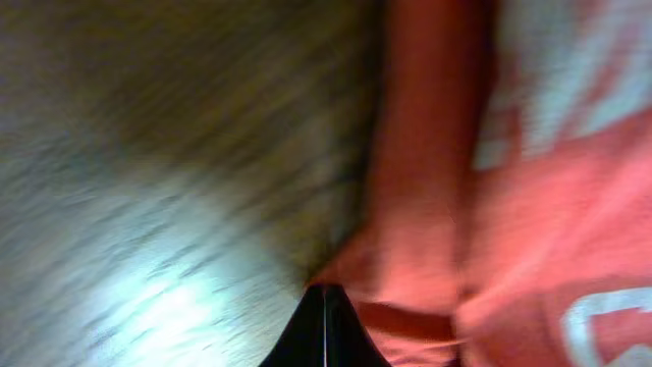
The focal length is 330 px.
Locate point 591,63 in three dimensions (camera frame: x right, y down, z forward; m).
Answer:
(0.062, -0.028, 0.076)

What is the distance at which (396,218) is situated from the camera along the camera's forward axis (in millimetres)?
86

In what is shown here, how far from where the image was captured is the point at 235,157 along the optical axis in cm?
6.6

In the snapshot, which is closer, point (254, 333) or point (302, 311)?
point (302, 311)

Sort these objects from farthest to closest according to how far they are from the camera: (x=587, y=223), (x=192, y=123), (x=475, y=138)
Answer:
(x=587, y=223) > (x=475, y=138) > (x=192, y=123)

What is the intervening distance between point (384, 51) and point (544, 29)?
0.118 ft

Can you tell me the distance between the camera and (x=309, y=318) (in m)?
0.072

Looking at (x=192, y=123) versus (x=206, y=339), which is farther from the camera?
(x=206, y=339)

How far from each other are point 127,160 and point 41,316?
4.4cm

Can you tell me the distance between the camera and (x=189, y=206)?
2.71 inches

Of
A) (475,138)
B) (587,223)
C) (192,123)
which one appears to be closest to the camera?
(192,123)

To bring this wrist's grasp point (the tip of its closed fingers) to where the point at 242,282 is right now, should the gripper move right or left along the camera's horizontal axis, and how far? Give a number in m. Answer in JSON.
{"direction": "left", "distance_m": 0.021}

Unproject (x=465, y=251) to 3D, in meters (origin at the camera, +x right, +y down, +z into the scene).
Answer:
(0.042, 0.020, 0.100)

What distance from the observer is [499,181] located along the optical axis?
0.294 ft

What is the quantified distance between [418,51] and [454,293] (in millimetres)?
79

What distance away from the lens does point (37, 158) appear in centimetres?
5.6

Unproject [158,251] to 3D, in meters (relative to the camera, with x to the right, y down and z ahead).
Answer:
(-0.037, 0.015, 0.073)

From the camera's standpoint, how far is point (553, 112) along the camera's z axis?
82 millimetres

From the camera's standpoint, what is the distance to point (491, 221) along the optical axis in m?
0.096

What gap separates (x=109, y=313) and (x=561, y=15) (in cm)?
12.1

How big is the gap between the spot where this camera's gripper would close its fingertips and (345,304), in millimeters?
18

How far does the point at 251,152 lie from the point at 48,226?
0.041 meters

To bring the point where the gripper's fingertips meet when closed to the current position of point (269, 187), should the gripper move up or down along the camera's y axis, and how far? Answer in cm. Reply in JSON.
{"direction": "up", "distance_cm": 3.3}

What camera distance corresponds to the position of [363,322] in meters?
0.105

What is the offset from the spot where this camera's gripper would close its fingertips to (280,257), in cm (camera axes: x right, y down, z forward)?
(-1.1, -1.5, -1.2)

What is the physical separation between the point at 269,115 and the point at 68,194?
0.130ft

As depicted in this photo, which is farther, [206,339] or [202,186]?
[206,339]
